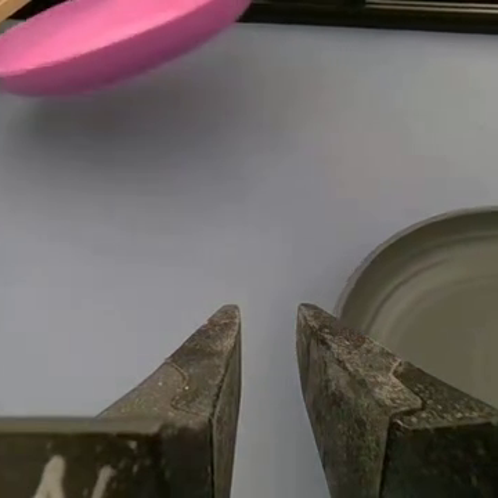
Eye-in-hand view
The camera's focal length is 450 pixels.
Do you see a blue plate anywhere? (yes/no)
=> No
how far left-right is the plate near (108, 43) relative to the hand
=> Left 74 millimetres
